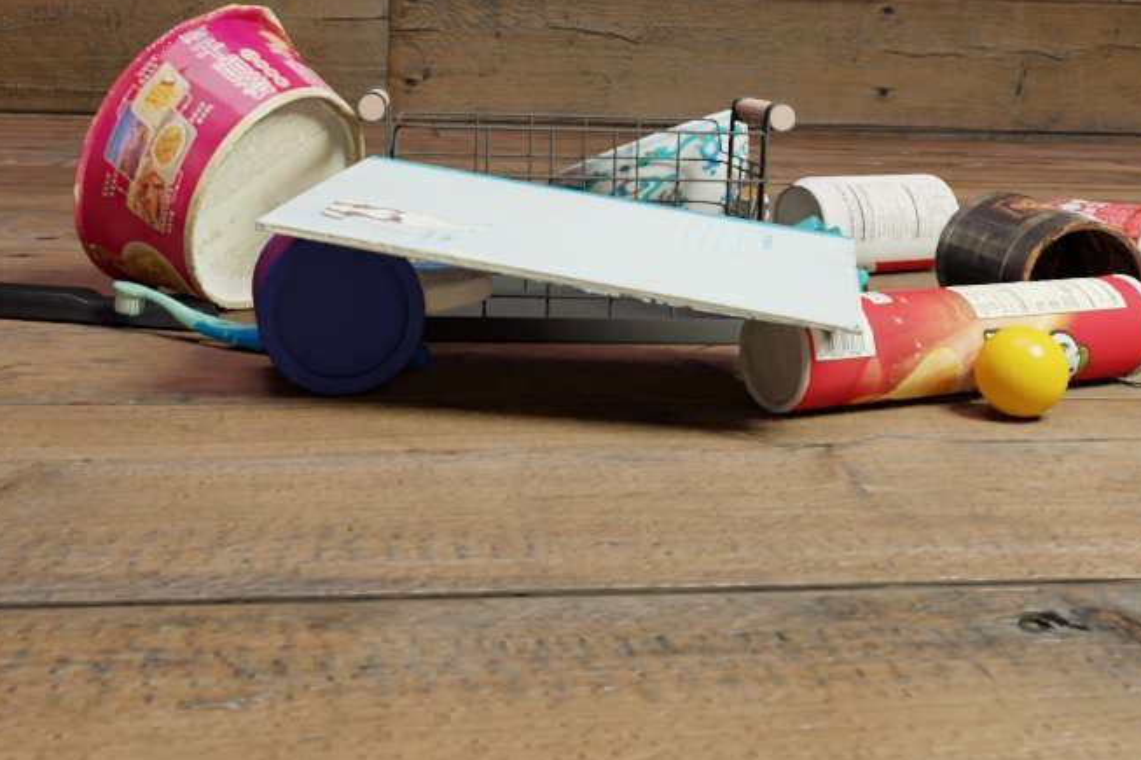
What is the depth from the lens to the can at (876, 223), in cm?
115.8
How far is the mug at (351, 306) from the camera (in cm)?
74.8
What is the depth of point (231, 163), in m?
0.893
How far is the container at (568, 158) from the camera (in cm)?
92.8
